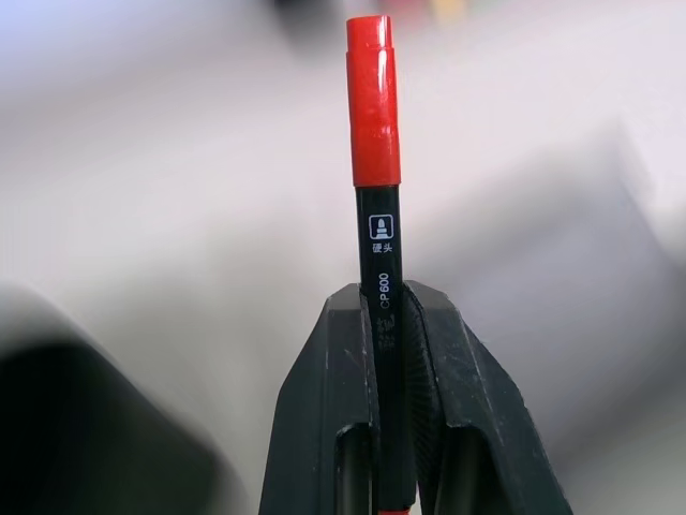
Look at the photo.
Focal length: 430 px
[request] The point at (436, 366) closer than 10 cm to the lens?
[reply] Yes
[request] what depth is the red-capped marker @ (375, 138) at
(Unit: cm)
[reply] 9.0
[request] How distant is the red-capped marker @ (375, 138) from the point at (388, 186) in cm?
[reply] 1.0
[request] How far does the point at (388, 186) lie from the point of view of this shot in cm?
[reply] 9.0
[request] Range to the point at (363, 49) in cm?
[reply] 8.9
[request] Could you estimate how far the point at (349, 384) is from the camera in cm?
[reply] 6.3
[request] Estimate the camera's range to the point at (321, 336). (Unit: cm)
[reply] 7.6
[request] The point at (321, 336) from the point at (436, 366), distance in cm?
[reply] 2.1
